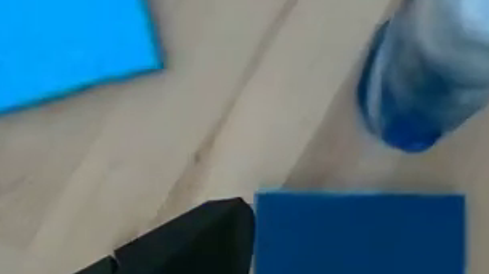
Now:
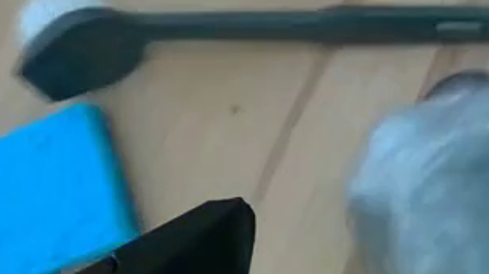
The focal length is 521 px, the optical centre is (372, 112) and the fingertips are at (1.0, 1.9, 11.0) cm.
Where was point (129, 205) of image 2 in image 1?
[156, 41]
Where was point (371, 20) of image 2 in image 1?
out of view
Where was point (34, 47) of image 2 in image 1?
out of view
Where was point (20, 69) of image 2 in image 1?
out of view
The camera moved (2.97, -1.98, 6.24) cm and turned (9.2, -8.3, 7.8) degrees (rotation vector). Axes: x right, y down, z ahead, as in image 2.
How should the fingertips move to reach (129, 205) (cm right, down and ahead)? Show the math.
Match in image 1: (156, 41)
Lens distortion: small
Corrected for the turn = (156, 41) rotated by (-9.2, 8.3, -7.8) degrees = (239, 150)
Shift in x = 239 - 129 = 110 px
Pixels from centre = 239 - 372 = -133 px
Depth = (focal length · move right - pixels from centre · move ahead) / shift = (521 · 2.97 - (-133) · 6.24) / 110 = (1547.37 - (-829.92)) / 110 = 2377.29 / 110 = 21.6 cm
Right of the camera = (x - centre x) · depth / focal length = (129 - 372) · 21.6 / 521 = -10.1 cm
Down from the camera = (y - centre y) · depth / focal length = (205 - 112) · 21.6 / 521 = 3.9 cm
From the fingertips = (right, down, depth) - fingertips = (-10.1, 3.9, 21.6) - (1.0, 1.9, 11.0) = (-11.1, 2.0, 10.6) cm
Would the fingertips close on that exact spot? no
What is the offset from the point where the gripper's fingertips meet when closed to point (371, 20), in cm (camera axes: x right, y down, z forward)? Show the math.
Match in image 1: out of view, so can't triangulate
Depth by eye ≈ 21.1 cm
Right of the camera = (x - centre x) · depth / focal length = (371 - 372) · 21.1 / 521 = 0.0 cm
Down from the camera = (y - centre y) · depth / focal length = (20 - 112) · 21.1 / 521 = -3.7 cm
From the fingertips = (right, down, depth) - fingertips = (0.0, -3.7, 21.1) - (1.0, 1.9, 11.0) = (-1.0, -5.6, 10.1) cm
Would the fingertips close on that exact spot? no
